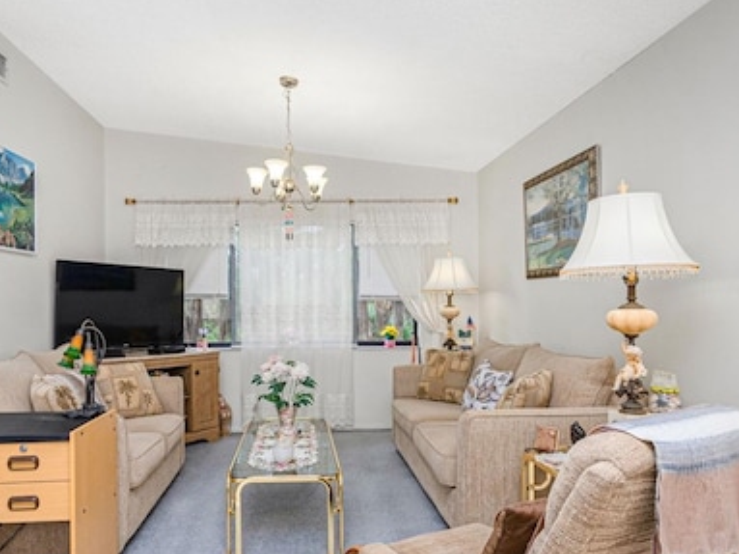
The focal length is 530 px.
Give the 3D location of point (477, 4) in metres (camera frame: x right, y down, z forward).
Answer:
(0.48, -1.25, 2.58)

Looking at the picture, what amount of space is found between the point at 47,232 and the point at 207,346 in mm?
1777

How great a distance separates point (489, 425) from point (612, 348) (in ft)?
3.21

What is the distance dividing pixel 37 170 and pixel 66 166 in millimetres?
475

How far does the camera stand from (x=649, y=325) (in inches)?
90.9

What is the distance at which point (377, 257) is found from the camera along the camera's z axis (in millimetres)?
5170

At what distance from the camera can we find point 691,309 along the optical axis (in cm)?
253

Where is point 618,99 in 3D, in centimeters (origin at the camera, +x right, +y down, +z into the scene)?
(136, -98, 314)

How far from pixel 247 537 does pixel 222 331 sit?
8.64ft

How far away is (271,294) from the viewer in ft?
16.1

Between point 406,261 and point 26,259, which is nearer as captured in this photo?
point 26,259

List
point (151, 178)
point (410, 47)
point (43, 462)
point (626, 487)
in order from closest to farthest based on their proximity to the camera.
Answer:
1. point (626, 487)
2. point (43, 462)
3. point (410, 47)
4. point (151, 178)

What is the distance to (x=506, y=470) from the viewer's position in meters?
2.60

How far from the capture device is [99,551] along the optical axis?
2.05 m

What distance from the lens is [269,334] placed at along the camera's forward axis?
4.89 metres

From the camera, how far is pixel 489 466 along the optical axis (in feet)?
8.48

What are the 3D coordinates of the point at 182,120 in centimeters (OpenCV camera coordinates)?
(-163, -134, 451)

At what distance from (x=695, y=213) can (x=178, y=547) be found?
2929mm

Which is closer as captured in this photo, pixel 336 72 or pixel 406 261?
pixel 336 72

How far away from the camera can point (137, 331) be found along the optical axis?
426cm

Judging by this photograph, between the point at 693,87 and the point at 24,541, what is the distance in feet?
12.3

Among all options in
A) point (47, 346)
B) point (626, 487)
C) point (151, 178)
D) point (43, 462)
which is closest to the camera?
point (626, 487)
